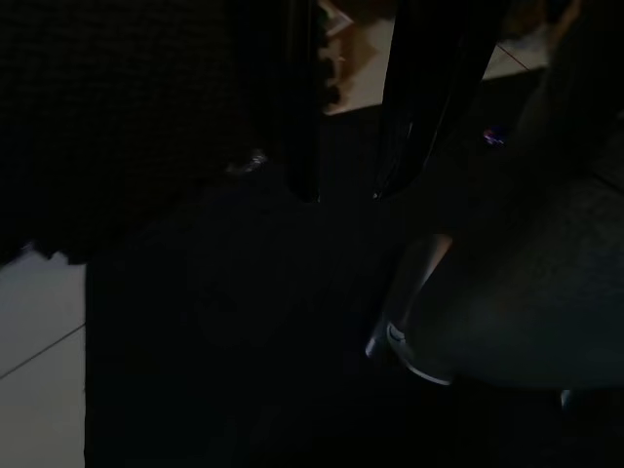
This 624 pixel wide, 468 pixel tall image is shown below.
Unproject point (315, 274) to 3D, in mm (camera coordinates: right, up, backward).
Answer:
(4, -49, -581)

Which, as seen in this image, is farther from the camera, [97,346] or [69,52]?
[97,346]

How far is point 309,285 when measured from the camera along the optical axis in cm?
57.6

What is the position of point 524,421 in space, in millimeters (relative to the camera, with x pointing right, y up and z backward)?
(272, -232, -491)

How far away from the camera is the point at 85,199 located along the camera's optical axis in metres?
0.56

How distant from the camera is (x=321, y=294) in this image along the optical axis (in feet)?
1.87

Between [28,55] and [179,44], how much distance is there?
0.17 metres

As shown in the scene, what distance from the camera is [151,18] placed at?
471 millimetres

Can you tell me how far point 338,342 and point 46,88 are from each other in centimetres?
48.7

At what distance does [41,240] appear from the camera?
22.26 inches

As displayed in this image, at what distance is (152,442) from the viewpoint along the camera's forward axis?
1.683 ft

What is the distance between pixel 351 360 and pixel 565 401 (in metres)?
0.28

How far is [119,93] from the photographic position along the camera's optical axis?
1.629 ft

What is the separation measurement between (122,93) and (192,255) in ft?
0.81

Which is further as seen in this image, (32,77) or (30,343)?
(30,343)

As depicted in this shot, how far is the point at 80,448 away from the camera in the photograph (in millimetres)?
515

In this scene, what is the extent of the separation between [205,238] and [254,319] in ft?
0.50

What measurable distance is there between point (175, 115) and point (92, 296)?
303 mm

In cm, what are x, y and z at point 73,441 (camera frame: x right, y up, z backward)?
(-32.7, -27.3, -52.0)

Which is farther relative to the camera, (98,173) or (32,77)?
(98,173)

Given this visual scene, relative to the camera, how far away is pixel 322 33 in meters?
0.63
